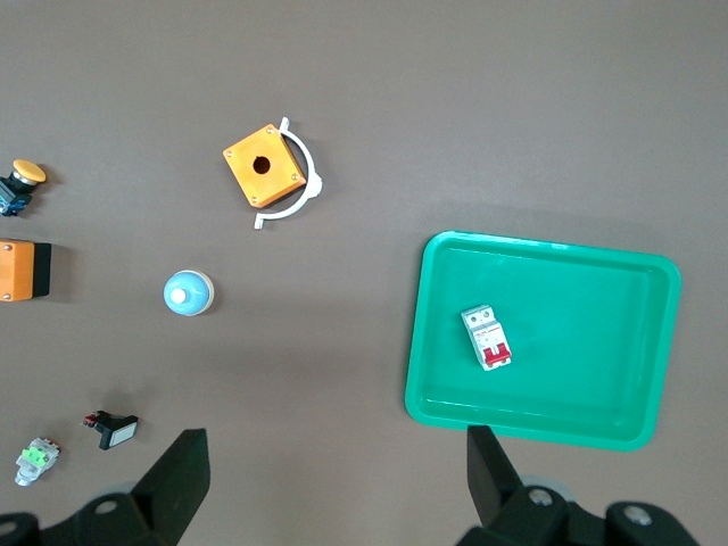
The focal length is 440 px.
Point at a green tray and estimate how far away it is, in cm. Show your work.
Position in the image: (585, 313)
Endpoints: (414, 323), (668, 357)
Apparent size = sqrt((668 - 414)^2 + (357 - 323)^2) = 256 px
Actual size ≈ 32.9 cm
Depth = focal length * actual size / apparent size = 440 * 32.9 / 256 = 56.5 cm
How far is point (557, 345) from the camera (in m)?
0.595
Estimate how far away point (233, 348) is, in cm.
62.4
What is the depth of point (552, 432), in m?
0.585
